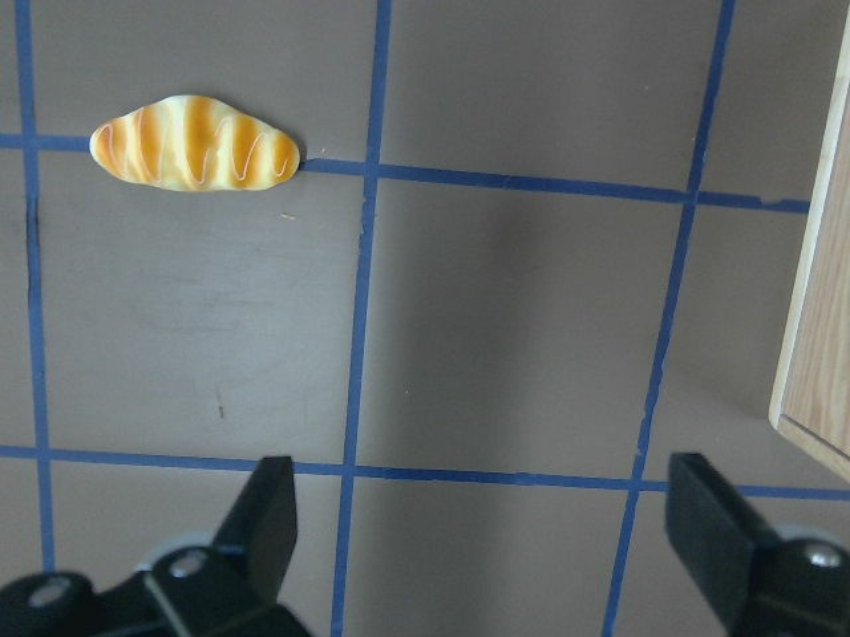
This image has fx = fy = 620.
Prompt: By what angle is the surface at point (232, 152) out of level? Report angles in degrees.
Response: 9

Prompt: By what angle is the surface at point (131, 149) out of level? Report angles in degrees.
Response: 14

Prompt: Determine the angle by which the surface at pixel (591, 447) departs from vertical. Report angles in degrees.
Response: 90

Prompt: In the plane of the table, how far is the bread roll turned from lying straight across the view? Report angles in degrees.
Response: 0

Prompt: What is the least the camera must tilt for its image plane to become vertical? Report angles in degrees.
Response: 76

